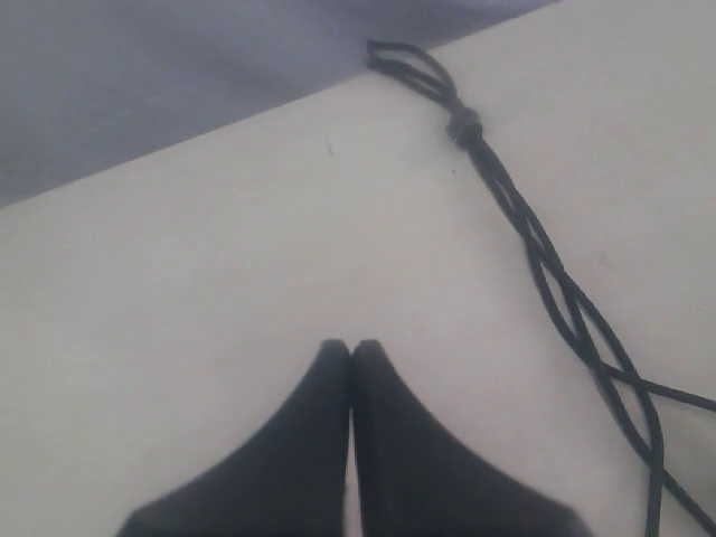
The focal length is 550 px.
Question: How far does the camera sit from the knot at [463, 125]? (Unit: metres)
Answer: approximately 0.507 metres

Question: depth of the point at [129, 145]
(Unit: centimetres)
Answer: approximately 67.9 centimetres

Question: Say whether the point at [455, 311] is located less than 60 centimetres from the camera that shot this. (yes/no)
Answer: yes

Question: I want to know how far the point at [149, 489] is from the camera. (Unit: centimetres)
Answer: approximately 36.7 centimetres

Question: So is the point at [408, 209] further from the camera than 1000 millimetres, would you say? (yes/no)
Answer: no

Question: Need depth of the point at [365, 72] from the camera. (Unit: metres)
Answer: approximately 0.594 metres

